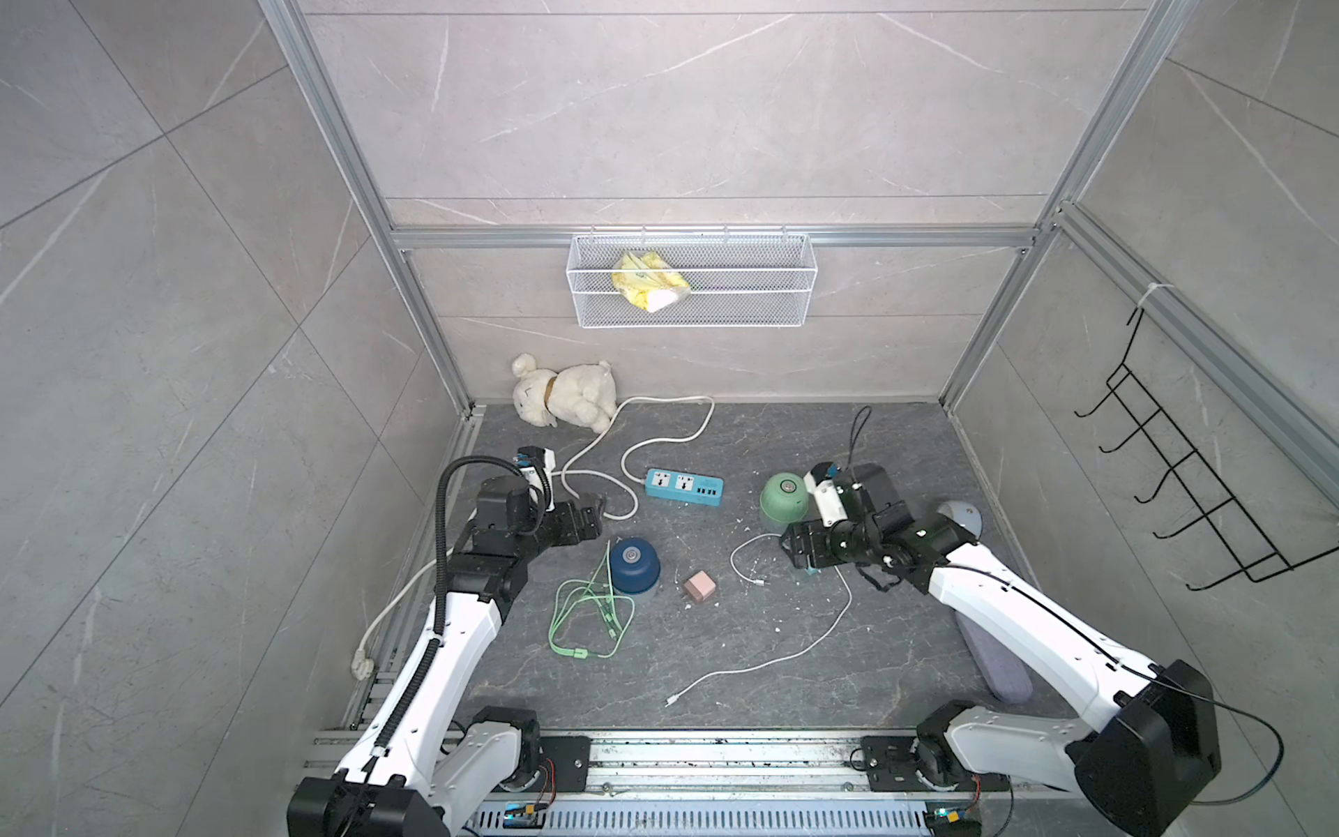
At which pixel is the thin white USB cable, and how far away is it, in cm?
(840, 573), 94.6 cm
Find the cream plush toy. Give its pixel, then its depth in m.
(590, 402), 1.107 m
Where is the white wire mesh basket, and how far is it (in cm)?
(733, 273), 92.8 cm
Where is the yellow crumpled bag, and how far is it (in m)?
(648, 280), 0.865 m
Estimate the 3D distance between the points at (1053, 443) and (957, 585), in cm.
60.6
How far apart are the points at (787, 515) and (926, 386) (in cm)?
59.1
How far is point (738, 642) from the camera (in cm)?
87.3
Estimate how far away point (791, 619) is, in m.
0.90
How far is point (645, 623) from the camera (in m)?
0.89
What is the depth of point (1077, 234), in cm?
84.1
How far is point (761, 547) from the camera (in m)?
0.98
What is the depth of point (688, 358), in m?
1.17
